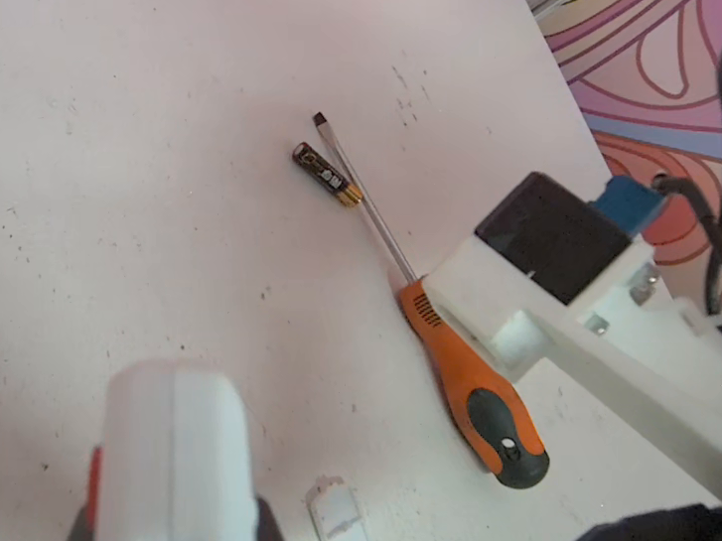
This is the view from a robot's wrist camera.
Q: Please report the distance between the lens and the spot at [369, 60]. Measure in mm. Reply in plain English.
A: About 457 mm.
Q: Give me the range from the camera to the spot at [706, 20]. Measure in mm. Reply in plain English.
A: About 718 mm from the camera.
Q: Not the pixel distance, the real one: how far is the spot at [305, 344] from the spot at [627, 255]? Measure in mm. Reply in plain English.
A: Close to 134 mm.
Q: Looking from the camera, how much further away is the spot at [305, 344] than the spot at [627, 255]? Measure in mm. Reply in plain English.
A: That's about 76 mm.
